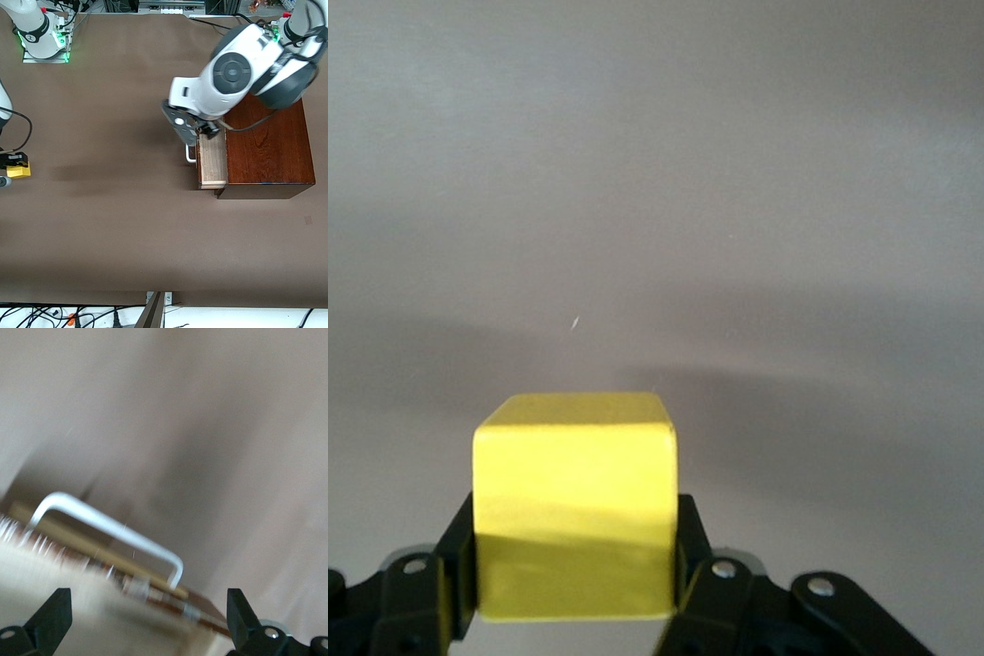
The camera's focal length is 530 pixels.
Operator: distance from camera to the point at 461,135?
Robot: Approx. 25.4 cm.
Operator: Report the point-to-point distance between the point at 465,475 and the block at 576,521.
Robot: Approx. 19.0 cm.
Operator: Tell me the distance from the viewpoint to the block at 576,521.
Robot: Approx. 13.6 cm.
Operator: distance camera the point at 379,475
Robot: Approx. 30.0 cm.
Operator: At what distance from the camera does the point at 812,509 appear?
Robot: Approx. 30.3 cm.
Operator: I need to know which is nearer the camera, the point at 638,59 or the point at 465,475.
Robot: The point at 638,59.
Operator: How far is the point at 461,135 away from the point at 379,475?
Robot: Approx. 20.0 cm.
